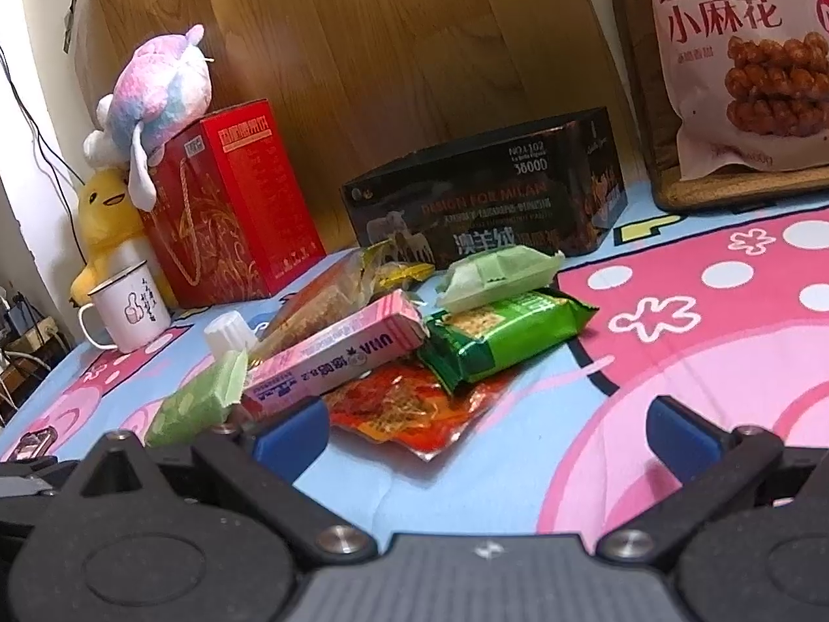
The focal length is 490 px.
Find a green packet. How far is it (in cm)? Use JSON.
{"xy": [473, 344], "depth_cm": 20.7}
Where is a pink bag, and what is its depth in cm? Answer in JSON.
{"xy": [775, 76], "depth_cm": 29.4}
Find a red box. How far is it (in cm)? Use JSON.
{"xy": [230, 229], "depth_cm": 44.3}
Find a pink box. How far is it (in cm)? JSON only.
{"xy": [386, 329], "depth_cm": 22.4}
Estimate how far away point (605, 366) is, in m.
0.201
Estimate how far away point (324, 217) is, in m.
0.549
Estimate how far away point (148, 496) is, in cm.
5.4
